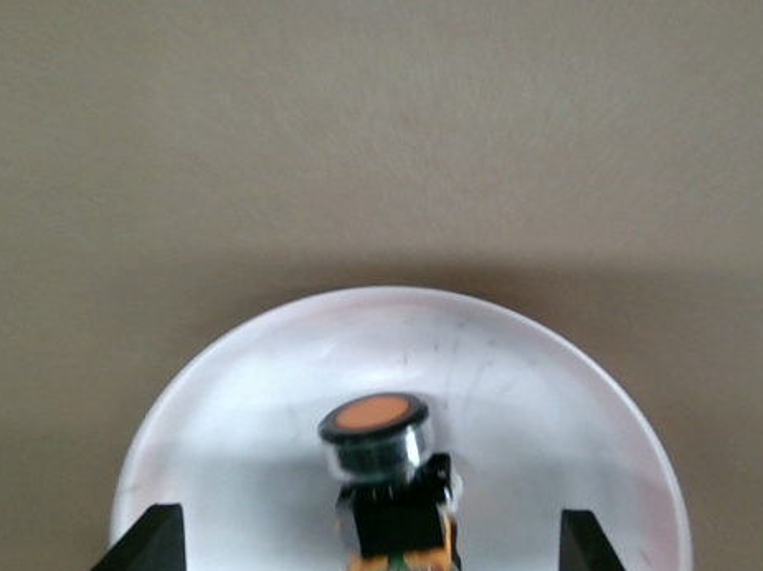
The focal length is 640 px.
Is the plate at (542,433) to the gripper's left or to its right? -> right
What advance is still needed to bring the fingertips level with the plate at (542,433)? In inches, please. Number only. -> 1.9
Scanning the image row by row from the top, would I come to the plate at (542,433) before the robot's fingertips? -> yes
